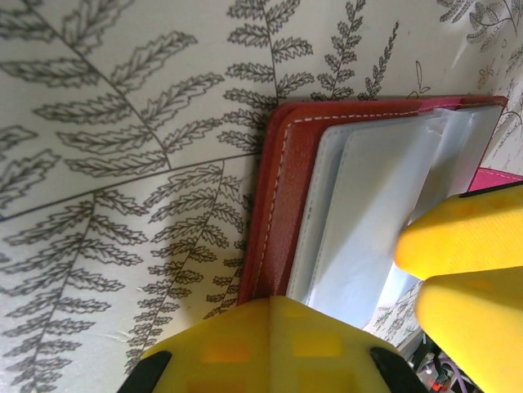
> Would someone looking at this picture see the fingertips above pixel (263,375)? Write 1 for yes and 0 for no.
1
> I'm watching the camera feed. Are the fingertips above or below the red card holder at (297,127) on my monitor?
below
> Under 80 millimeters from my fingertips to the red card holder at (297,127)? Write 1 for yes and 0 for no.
1
